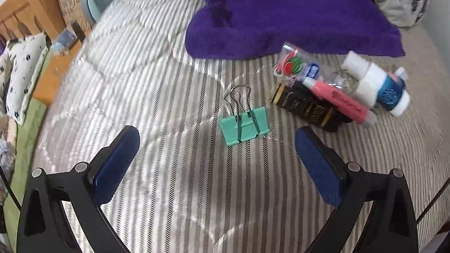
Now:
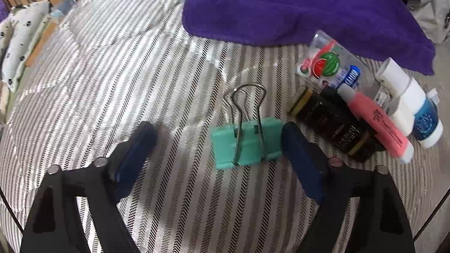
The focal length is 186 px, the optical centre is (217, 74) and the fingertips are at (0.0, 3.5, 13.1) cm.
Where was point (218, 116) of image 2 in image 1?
[223, 112]
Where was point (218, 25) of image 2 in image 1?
[213, 49]
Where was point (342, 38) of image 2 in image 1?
[306, 43]
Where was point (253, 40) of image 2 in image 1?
[239, 56]
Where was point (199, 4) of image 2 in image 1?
[197, 36]
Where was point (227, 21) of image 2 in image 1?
[219, 45]
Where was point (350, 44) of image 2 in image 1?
[315, 46]
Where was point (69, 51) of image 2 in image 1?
[94, 80]
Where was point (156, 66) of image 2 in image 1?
[172, 84]
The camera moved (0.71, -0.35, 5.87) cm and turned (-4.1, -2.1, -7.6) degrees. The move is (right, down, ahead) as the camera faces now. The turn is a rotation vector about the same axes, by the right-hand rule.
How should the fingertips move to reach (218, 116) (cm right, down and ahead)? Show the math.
In image 1: (223, 112)
Lens distortion: small
Corrected for the turn = (223, 112) rotated by (4.1, 2.1, 7.6) degrees = (226, 99)
Parallax in y = 99 − 116 = -17 px
Pixels from centre = 99 − 74 = 25 px
Depth = (focal length × move down − pixels from centre × move ahead) ÷ parallax = (186 × (-0.35) − 25 × 5.87) ÷ (-17) = (-65.1 − 146.75) ÷ (-17) = -211.85 ÷ (-17) = 12.5 cm
Right of the camera = (x − centre x) × depth ÷ focal length = (218 − 217) × 12.5 ÷ 186 = 0.1 cm
Down from the camera = (y − centre y) × depth ÷ focal length = (116 − 74) × 12.5 ÷ 186 = 2.8 cm
From the fingertips = (right, down, depth) − fingertips = (0.1, 2.8, 12.5) − (0.0, 3.5, 13.1) = (0.1, -0.7, -0.6) cm
Between the fingers? yes
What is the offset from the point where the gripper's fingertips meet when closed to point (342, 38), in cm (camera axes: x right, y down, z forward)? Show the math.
In image 1: (306, 43)
Lens distortion: too large to triangulate
Estimated depth ≈ 13.7 cm
Right of the camera ≈ 11.1 cm
Down from the camera ≈ -3.3 cm
From the fingertips = (right, down, depth) − fingertips = (11.1, -3.3, 13.7) − (0.0, 3.5, 13.1) = (11.1, -6.8, 0.6) cm
Between the fingers? no
